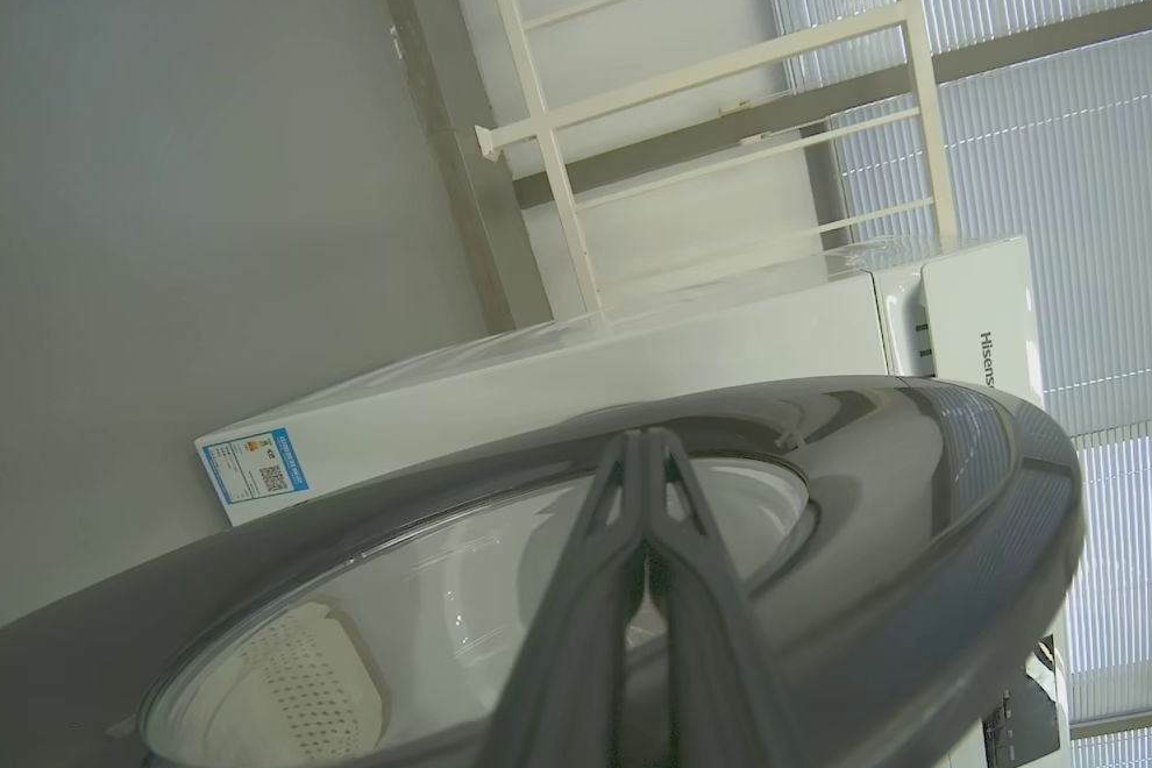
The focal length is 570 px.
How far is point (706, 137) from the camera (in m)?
1.098
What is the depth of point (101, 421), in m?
0.480
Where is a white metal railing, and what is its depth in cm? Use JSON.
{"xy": [901, 13], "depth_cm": 92.5}
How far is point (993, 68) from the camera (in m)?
1.075
